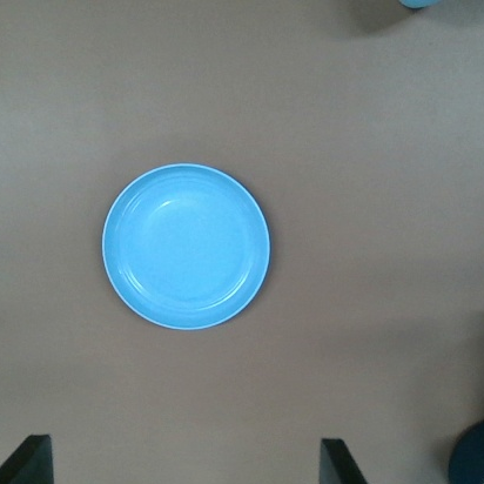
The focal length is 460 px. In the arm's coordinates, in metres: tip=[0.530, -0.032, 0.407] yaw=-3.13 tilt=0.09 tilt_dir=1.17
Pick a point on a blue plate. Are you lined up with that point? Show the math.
Blue plate: pixel (186, 247)
Going straight down, the gripper lands at: (219, 267)
Gap right in the picture ≈ -0.041 m
Gap up in the picture ≈ 0.025 m
Picture right, in the arm's axes = (cos(yaw), sin(yaw)) = (cos(-3.13), sin(-3.13)) = (-1.000, -0.012)
Picture up, in the arm's axes = (-sin(yaw), cos(yaw)) = (0.012, -1.000)
Move = gap right × picture right + gap up × picture up = -0.041 × (-1.000, -0.012) + 0.025 × (0.012, -1.000) = (0.041, -0.025) m
Target = tip + move = (0.530, -0.032) + (0.041, -0.025) = (0.571, -0.057) m
Length of the move = √(0.041² + (-0.025)²) = 0.048 m
Lined up (within 0.02 m)? 0.048 ≥ 0.02, so no
